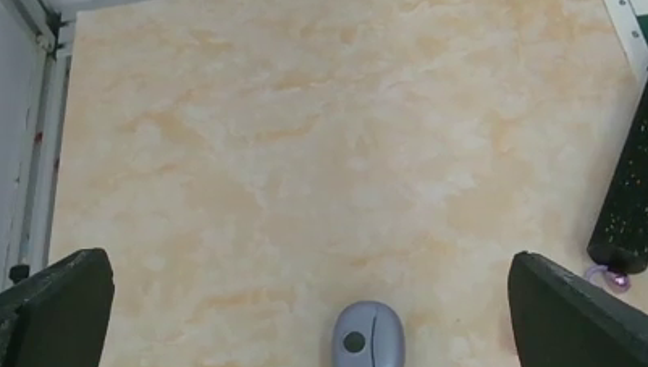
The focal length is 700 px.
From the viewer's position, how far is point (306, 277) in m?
0.510

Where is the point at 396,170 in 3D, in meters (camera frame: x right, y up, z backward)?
(0.056, 0.010, -0.547)

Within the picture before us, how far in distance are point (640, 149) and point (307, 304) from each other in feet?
0.841

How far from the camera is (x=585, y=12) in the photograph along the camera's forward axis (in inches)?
23.78

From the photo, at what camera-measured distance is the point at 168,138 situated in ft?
1.940

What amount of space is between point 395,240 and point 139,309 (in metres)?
0.195

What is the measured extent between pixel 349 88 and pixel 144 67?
19.3 cm

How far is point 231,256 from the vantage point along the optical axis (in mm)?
526

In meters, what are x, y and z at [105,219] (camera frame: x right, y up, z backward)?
(-0.176, -0.029, -0.556)

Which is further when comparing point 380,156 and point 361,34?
point 361,34

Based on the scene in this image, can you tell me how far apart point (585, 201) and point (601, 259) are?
0.181 feet

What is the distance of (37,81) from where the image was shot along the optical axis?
2.232 ft

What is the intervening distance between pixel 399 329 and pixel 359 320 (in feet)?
0.090

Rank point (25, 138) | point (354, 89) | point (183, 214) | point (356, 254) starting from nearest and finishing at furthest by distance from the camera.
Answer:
1. point (356, 254)
2. point (183, 214)
3. point (354, 89)
4. point (25, 138)

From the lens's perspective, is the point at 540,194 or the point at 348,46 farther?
the point at 348,46

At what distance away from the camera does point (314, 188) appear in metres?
0.548

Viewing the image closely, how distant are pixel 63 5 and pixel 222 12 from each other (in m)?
0.179

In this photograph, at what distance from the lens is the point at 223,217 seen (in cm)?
54.4

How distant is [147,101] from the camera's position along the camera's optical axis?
615 millimetres

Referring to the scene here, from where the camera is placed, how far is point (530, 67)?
1.908 ft

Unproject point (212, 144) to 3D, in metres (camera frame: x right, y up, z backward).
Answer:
(-0.093, 0.032, -0.582)

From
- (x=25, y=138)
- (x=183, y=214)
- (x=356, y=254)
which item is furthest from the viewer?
(x=25, y=138)
